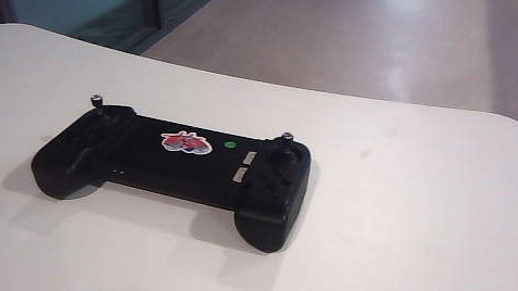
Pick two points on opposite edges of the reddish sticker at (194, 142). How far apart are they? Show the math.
Real span ≈ 4.3 cm
Edges: (164, 138), (211, 145)
Apparent span = √((211 − 164)² + (145 − 138)²) = 48 px
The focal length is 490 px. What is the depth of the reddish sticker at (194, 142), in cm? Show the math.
Distance from the camera = focal length × real span / apparent span = 490 × 4.3 / 48 = 43.9 cm
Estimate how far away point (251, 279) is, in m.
0.35
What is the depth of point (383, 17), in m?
2.83
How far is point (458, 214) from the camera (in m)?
0.41
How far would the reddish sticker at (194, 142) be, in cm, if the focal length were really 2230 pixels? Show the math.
Distance from the camera = focal length × real span / apparent span = 2230 × 4.3 / 48 = 199.8 cm
